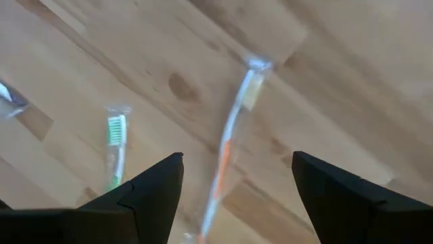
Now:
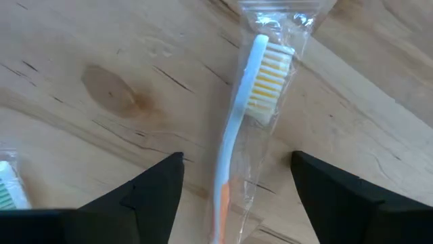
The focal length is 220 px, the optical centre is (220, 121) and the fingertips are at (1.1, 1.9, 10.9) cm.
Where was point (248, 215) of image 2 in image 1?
[235, 167]
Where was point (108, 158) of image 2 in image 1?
[172, 122]
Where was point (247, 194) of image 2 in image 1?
[237, 154]
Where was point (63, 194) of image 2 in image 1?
[143, 144]
